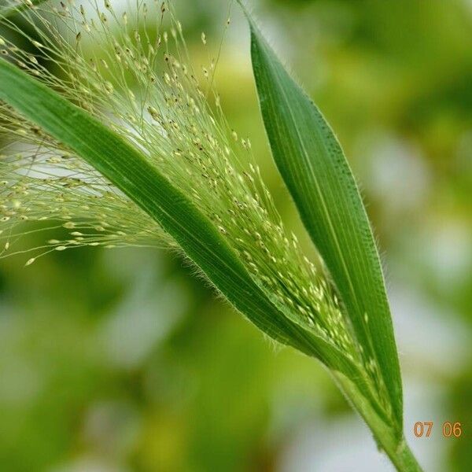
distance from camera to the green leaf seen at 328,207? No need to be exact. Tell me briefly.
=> Measured from the camera, the green leaf seen at 328,207 is 31 cm away.
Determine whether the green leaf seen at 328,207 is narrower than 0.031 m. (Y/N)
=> Y
